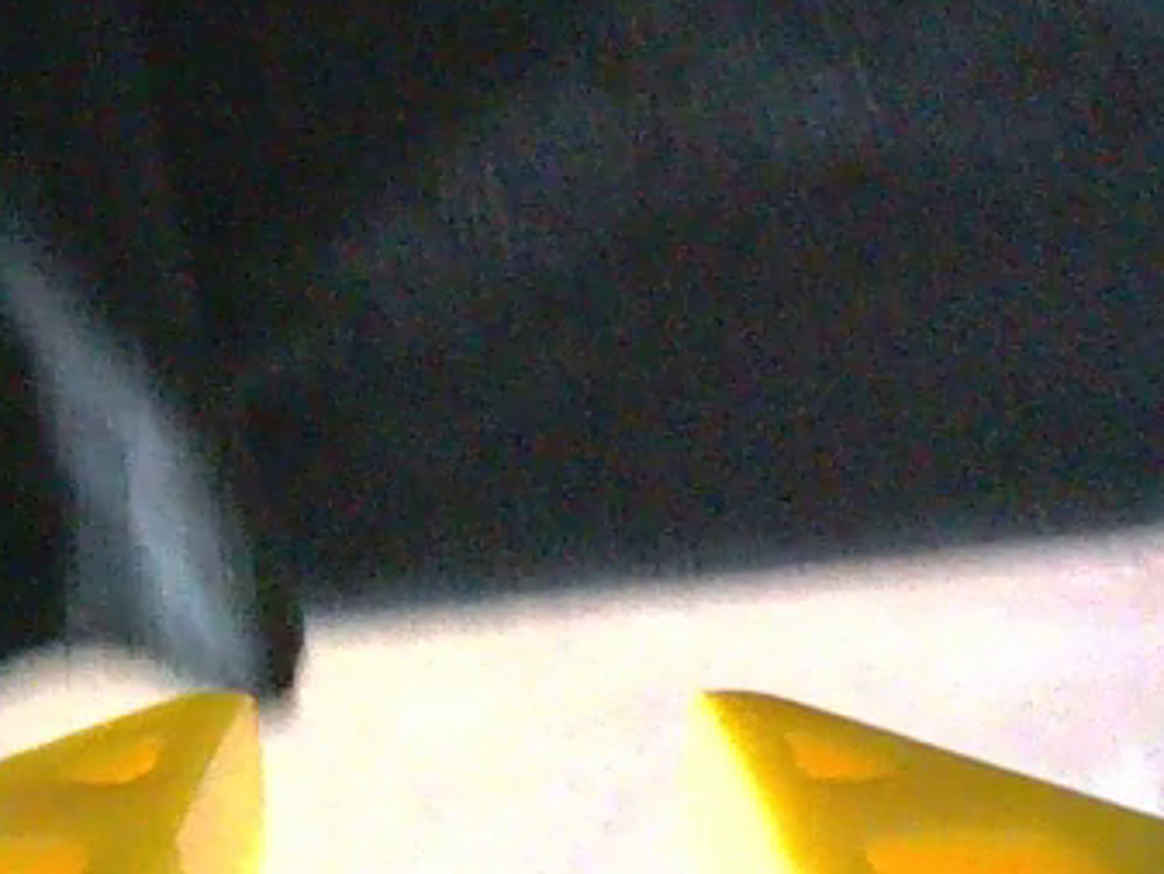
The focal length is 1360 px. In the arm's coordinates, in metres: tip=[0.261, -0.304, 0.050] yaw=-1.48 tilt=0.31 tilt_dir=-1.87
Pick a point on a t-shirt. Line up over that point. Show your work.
T-shirt: at (758, 5)
Where the gripper would land: (371, 485)
Gap right in the image ≈ 0.031 m
Gap up in the image ≈ 0.040 m
Image right, in the arm's axes = (cos(yaw), sin(yaw)) = (cos(-1.48), sin(-1.48)) = (0.091, -0.996)
Image up, in the arm's axes = (-sin(yaw), cos(yaw)) = (0.996, 0.091)
Move = gap right × image right + gap up × image up = 0.031 × (0.091, -0.996) + 0.040 × (0.996, 0.091) = (0.043, -0.027) m
Goal = tip + move = (0.261, -0.304) + (0.043, -0.027) = (0.304, -0.331) m
Distance to move = √(0.043² + (-0.027)²) = 0.051 m
Lined up before the move (within 0.02 m)? 0.051 ≥ 0.02, so no
